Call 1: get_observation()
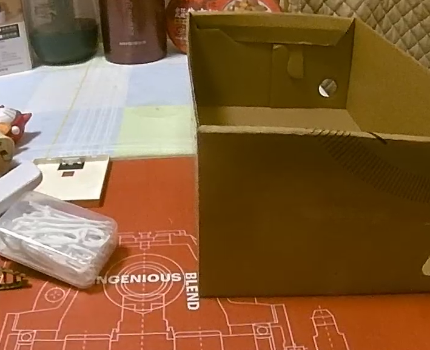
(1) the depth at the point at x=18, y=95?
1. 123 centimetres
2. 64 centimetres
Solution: 2
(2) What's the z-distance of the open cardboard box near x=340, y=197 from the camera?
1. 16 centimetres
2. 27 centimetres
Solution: 2
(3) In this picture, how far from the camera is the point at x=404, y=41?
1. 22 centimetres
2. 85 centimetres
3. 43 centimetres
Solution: 2
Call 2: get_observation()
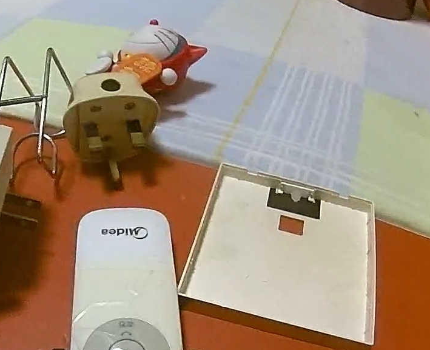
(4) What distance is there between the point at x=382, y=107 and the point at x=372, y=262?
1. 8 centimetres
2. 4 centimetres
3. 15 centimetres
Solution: 3
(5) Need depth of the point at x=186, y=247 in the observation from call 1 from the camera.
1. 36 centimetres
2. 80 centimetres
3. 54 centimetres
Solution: 1
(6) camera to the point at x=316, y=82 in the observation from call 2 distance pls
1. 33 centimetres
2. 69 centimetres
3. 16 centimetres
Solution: 1
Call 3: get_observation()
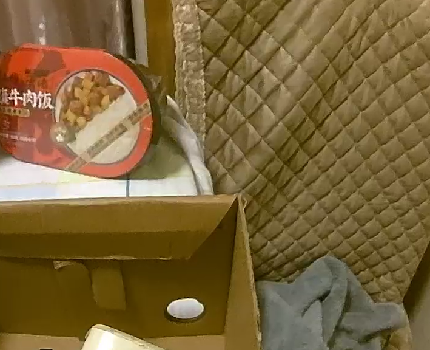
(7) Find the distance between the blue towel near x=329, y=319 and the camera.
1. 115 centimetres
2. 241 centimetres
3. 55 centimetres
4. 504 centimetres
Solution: 3
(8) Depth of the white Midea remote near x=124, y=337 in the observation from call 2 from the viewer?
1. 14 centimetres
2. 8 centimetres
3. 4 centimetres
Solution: 1
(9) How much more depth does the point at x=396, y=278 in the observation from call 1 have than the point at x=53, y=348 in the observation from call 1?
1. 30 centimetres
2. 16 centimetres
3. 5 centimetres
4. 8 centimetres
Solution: 3
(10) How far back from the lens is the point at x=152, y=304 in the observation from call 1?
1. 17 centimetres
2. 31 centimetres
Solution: 2
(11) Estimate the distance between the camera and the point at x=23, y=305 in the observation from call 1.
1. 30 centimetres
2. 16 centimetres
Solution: 1
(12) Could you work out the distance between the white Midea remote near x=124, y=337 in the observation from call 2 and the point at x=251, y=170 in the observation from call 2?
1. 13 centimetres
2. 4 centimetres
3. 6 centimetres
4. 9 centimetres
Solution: 1
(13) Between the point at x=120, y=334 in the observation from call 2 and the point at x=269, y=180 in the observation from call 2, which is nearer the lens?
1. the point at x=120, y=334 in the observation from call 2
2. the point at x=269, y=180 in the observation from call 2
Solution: 1
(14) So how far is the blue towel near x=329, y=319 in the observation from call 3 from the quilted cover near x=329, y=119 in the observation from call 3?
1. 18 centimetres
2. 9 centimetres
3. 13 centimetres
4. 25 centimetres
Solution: 4
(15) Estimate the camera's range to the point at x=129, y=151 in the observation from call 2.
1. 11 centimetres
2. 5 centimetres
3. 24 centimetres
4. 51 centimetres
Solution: 3
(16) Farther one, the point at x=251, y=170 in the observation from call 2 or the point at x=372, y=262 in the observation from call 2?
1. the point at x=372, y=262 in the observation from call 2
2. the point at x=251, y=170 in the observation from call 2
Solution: 2
